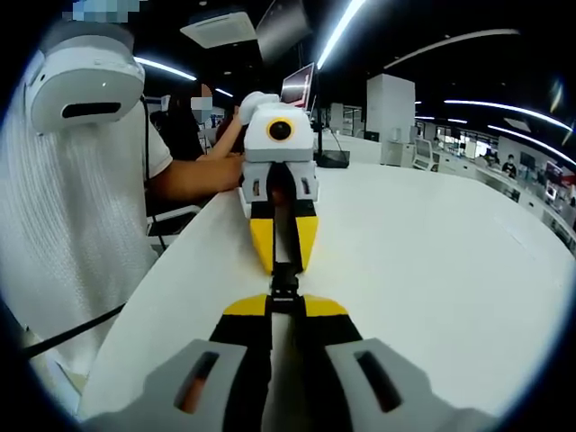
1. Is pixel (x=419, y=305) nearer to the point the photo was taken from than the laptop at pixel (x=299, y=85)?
Yes
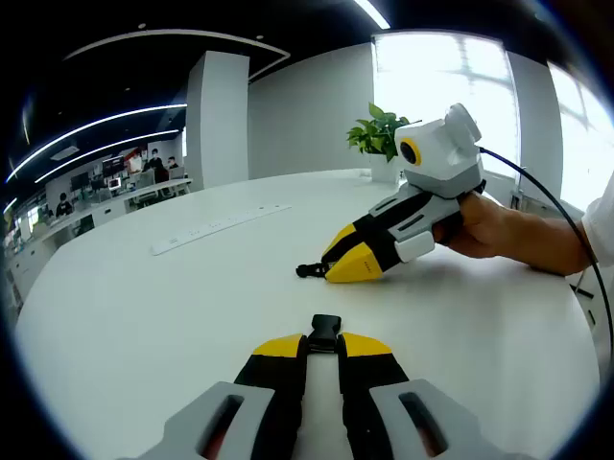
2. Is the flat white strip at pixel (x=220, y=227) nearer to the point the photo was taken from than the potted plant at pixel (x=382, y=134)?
Yes
